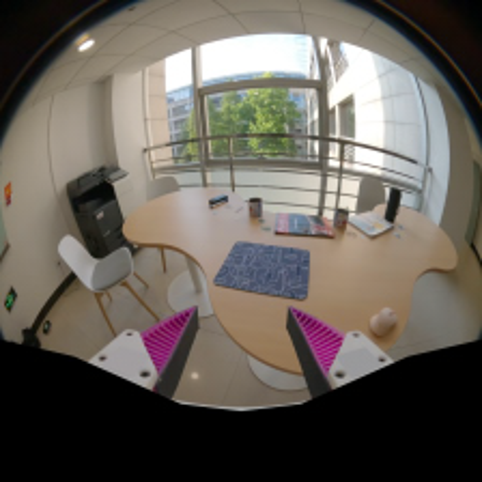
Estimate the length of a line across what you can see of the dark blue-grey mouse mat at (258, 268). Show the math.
True span ~ 30.2 cm
Edge pixels: (222, 263), (307, 275)
Span in pixels = sqrt((307 - 222)**2 + (275 - 263)**2) = 86 px
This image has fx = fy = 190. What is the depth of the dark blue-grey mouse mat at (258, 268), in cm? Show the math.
Depth = focal length * true span / span in pixels = 190 * 30.2 / 86 = 66.7 cm
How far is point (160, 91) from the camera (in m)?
1.998
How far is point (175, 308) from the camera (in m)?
1.387
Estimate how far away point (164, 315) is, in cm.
135.5
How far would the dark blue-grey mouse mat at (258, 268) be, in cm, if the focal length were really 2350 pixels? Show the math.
Depth = focal length * true span / span in pixels = 2350 * 30.2 / 86 = 825.2 cm
